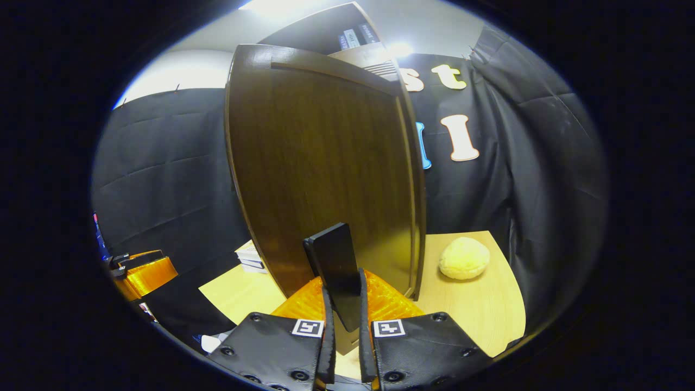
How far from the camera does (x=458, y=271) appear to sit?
229 mm

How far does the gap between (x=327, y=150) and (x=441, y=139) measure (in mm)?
609

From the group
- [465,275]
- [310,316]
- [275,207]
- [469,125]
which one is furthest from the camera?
[469,125]

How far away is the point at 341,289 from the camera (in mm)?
105

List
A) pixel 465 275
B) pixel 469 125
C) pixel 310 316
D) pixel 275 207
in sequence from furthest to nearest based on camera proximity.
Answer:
1. pixel 469 125
2. pixel 465 275
3. pixel 275 207
4. pixel 310 316

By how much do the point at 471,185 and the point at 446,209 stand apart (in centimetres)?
14.7

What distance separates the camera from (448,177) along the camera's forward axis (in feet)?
1.868

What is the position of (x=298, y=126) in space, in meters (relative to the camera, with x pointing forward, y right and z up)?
(0.101, -0.032, 0.055)

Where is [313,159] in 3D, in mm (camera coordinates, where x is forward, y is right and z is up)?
(111, -24, 30)

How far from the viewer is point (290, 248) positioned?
0.105 metres

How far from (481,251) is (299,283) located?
0.961 ft

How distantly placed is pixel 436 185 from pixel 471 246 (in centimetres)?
39.7

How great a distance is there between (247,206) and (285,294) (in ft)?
0.244

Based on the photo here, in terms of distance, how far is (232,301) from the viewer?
0.775ft

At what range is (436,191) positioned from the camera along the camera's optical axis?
1.953ft

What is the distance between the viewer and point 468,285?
0.218m

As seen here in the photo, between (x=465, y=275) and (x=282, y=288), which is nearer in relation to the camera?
(x=282, y=288)

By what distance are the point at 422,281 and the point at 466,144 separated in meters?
0.573

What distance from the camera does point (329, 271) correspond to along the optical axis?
0.324 ft

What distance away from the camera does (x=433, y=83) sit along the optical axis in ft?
1.653

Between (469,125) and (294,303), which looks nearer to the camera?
(294,303)

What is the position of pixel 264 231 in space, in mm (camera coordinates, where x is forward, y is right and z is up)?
(93, -50, -21)

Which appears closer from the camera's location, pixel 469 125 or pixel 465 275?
pixel 465 275
